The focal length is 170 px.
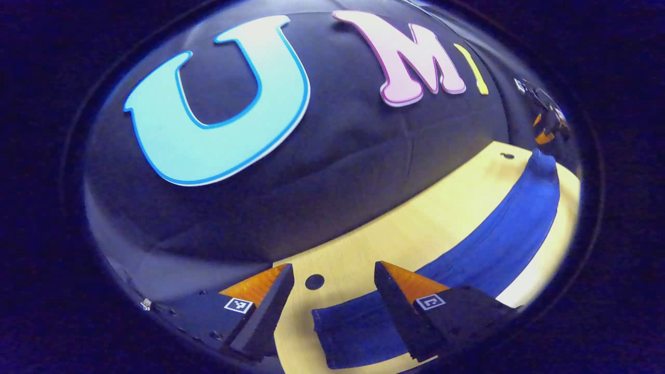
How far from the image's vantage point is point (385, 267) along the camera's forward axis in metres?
0.121

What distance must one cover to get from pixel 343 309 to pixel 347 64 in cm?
47.2

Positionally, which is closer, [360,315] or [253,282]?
[253,282]

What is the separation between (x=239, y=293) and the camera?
77 mm

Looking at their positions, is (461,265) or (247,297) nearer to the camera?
(247,297)

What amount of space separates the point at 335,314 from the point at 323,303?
0.151 ft

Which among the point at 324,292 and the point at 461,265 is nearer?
the point at 461,265

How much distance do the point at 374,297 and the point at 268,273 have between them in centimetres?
23.8

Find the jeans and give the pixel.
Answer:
(483, 234)

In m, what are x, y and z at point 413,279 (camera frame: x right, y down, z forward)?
(0.059, 0.074, 0.094)

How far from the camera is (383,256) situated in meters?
0.331

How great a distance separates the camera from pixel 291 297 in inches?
12.04

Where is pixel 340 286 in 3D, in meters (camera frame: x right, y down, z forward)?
(0.016, 0.233, 0.298)

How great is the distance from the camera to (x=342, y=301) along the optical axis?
0.261 meters

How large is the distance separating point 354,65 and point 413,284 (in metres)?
0.302

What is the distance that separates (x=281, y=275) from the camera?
0.375ft

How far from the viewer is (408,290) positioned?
8.2cm

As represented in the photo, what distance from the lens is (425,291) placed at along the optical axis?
76 mm
